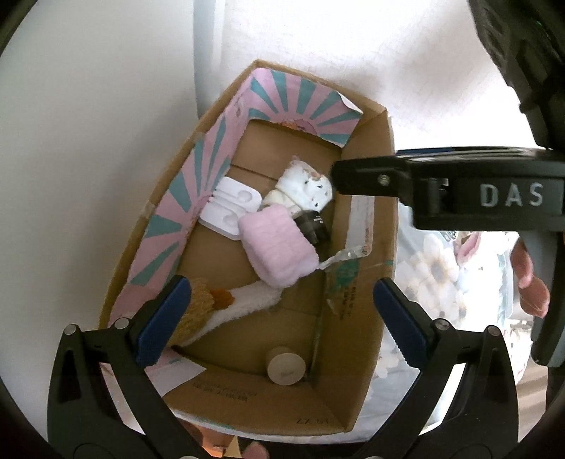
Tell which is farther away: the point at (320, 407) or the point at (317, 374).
point at (317, 374)
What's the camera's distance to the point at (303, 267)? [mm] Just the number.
215
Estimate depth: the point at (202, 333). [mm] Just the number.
201
